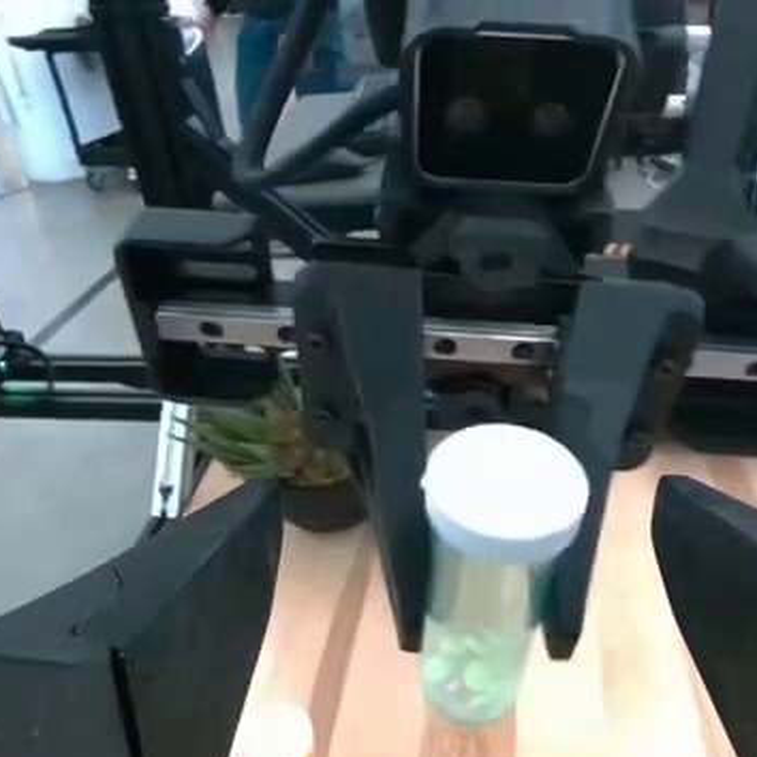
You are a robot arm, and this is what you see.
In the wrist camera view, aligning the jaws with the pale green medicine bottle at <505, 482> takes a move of 0.5cm to the right and 0.2cm up.
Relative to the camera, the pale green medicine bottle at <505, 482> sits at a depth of 11.1cm.
